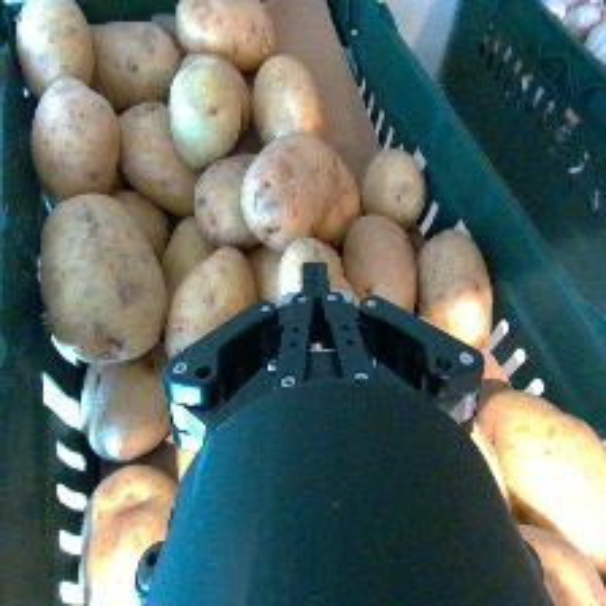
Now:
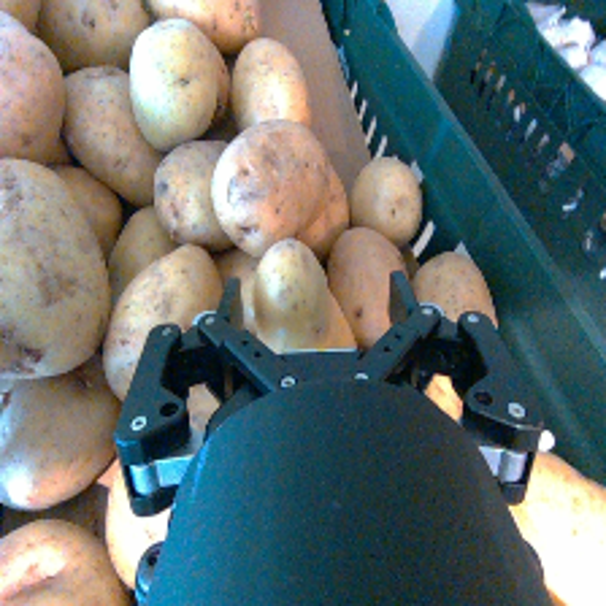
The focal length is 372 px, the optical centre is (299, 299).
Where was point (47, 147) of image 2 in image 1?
[108, 179]
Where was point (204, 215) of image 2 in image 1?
[236, 220]
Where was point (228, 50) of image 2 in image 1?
[248, 69]
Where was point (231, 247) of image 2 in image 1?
[259, 245]
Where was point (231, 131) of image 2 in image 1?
[254, 140]
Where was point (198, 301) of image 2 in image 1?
[235, 293]
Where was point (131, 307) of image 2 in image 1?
[184, 302]
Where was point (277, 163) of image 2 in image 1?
[293, 174]
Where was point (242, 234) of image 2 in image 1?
[267, 234]
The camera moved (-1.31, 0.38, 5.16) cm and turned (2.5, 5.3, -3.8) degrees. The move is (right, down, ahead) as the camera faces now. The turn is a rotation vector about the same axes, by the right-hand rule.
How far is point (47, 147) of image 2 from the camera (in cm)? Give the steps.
Match in image 1: (108, 179)
Lens distortion: too large to triangulate
Estimated depth: about 26.2 cm
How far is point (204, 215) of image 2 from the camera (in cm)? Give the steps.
Match in image 1: (236, 220)
Lens distortion: too large to triangulate
Estimated depth: about 25.6 cm
